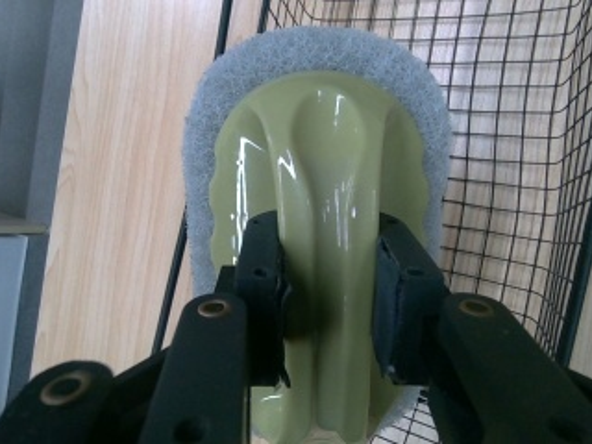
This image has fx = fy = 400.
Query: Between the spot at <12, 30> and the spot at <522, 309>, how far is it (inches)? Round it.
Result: Looks like 69 in.
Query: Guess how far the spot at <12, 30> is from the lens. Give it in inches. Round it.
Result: 53 in.
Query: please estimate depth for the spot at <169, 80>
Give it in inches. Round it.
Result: It's about 13 in away.
